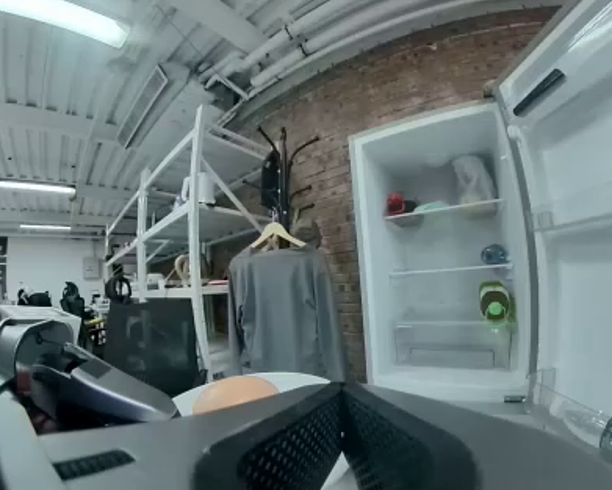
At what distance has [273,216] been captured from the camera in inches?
42.30

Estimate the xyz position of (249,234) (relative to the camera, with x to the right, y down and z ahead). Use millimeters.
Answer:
(-455, -91, 1933)

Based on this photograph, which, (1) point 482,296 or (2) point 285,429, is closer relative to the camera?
(2) point 285,429

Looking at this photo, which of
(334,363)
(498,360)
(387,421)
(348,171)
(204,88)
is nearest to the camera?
(387,421)

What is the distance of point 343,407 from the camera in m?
0.090

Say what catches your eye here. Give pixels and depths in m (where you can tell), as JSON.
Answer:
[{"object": "ceiling strip lamp", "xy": [46, 10]}, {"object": "fridge", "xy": [445, 255], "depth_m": 0.891}]

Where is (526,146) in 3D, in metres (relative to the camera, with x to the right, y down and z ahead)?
(0.425, -0.213, 0.339)

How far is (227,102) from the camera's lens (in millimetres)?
2011

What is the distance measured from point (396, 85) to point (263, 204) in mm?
1033

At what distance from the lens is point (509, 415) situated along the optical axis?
332 mm

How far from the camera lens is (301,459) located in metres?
0.068

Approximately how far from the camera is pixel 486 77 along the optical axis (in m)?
0.885

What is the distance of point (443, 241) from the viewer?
900 millimetres

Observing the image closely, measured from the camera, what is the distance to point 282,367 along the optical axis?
889mm

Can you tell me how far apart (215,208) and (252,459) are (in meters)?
1.373

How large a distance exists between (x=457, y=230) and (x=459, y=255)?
4.18 inches

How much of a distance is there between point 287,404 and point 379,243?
0.701 m

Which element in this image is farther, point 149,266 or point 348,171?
point 149,266
